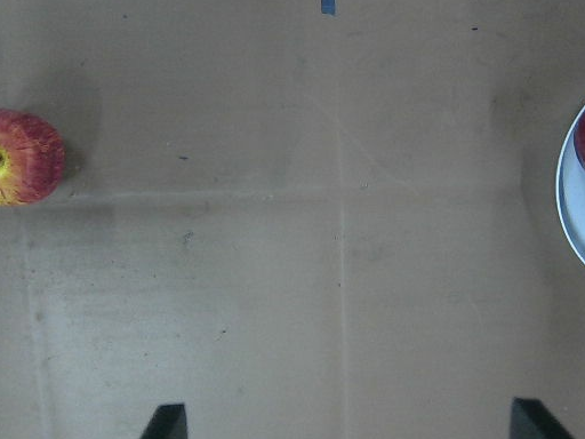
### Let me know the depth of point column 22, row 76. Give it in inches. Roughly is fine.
It's roughly 16 in from the lens.

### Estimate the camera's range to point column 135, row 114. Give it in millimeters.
Approximately 406 mm.

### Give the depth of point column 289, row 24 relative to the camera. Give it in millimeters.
About 392 mm from the camera.

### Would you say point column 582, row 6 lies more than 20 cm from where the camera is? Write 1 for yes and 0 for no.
1

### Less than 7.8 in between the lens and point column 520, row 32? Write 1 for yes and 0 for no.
0

